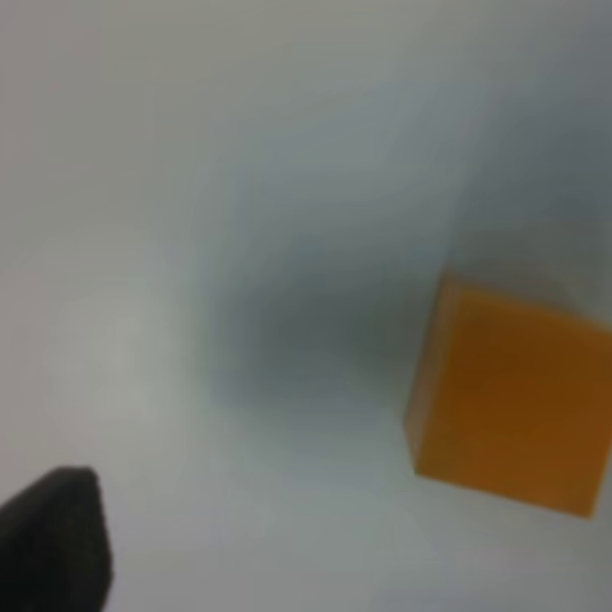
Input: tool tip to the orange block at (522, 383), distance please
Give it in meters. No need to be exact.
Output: The fingertips are 0.04 meters from the orange block at (522, 383).
